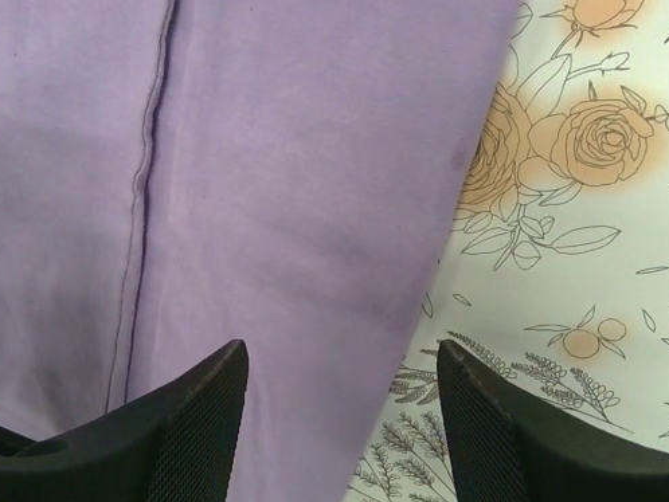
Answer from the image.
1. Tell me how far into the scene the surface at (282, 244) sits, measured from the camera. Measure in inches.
8.4 in.
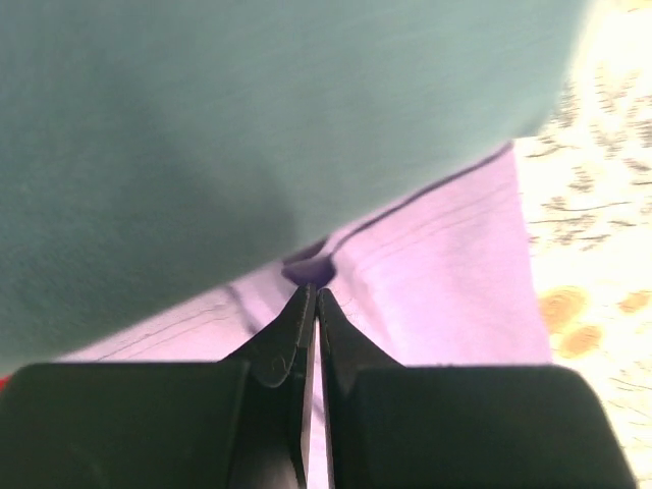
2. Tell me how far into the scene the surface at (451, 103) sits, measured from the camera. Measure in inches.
2.4 in.
